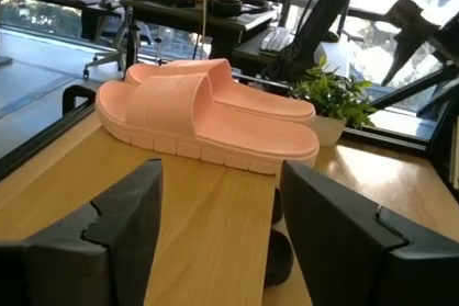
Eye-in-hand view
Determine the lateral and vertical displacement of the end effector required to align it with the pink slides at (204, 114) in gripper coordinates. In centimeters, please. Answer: right by 0.4 cm and down by 7.7 cm
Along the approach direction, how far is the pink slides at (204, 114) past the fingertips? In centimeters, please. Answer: 26.0 cm
